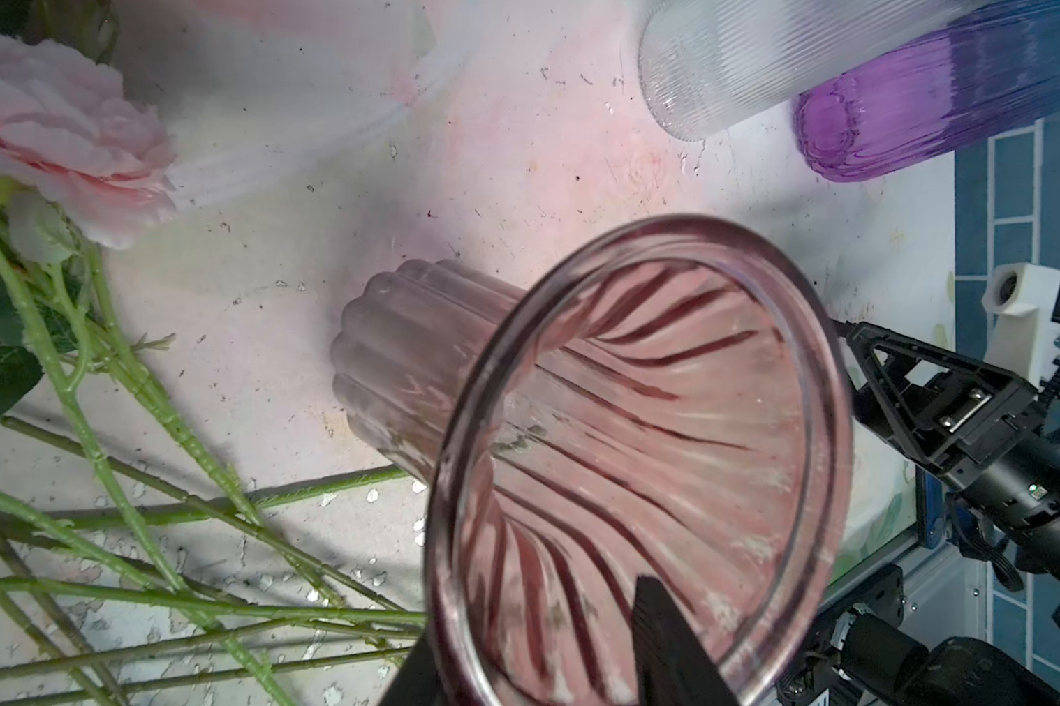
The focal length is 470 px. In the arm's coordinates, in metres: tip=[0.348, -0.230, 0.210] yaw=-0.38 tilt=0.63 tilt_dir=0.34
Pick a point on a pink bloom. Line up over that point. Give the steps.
Pink bloom: pixel (8, 108)
Where the gripper would land: (390, 391)
Gap right in the image ≈ -0.117 m
Gap up in the image ≈ 0.108 m
Image right, in the arm's axes = (cos(yaw), sin(yaw)) = (cos(-0.38), sin(-0.38)) = (0.929, -0.371)
Image up, in the arm's axes = (-sin(yaw), cos(yaw)) = (0.371, 0.929)
Move = gap right × image right + gap up × image up = -0.117 × (0.929, -0.371) + 0.108 × (0.371, 0.929) = (-0.069, 0.144) m
Target = tip + move = (0.348, -0.230) + (-0.069, 0.144) = (0.279, -0.086) m
Length of the move = √((-0.069)² + 0.144²) = 0.160 m
Already lined up (within 0.02 m)? 0.160 ≥ 0.02, so no
